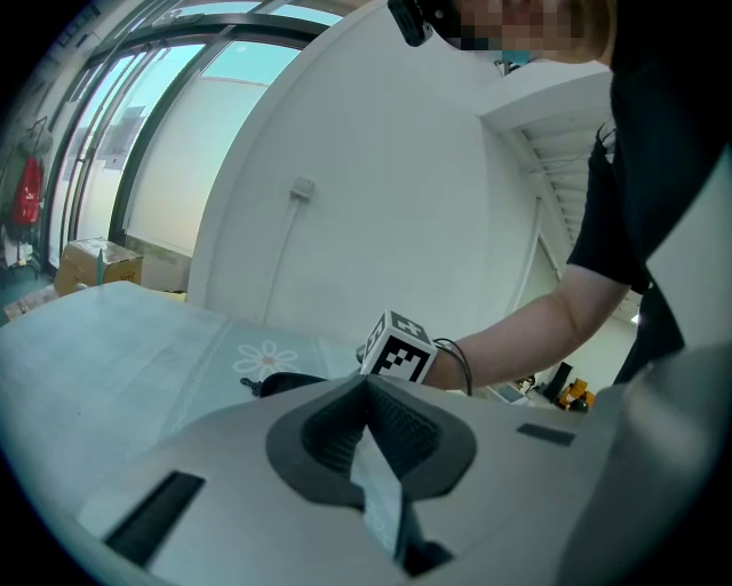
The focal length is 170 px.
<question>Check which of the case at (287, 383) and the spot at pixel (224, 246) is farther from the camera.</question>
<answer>the spot at pixel (224, 246)</answer>
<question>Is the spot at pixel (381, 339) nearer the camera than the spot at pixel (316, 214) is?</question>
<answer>yes</answer>
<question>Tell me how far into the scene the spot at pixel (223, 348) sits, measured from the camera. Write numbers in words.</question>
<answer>thirty-one centimetres</answer>
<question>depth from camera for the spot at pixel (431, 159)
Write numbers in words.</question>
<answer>seventy-eight centimetres</answer>
